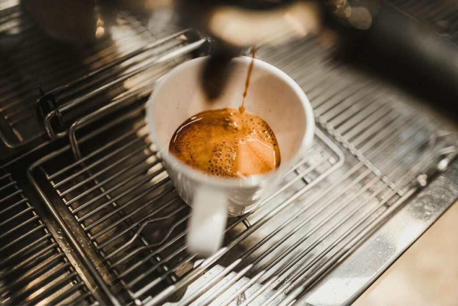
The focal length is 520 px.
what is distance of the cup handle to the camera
25.0 centimetres

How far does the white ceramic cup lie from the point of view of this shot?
26.2 centimetres

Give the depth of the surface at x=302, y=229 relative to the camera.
25.7 centimetres

